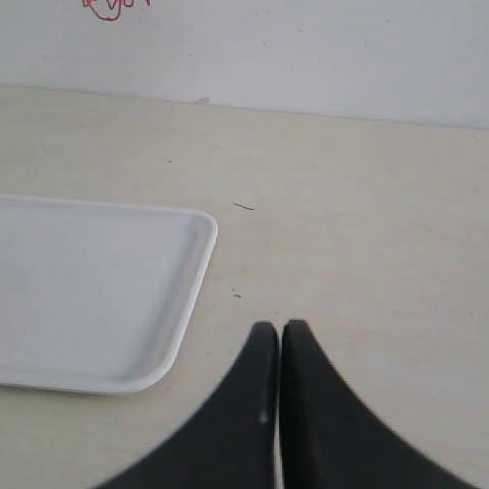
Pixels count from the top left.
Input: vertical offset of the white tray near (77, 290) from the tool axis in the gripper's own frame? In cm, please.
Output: 10.9 cm down
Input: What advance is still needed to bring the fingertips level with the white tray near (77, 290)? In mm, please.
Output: ~241 mm
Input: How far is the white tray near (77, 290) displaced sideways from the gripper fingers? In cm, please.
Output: 15.2 cm to the left
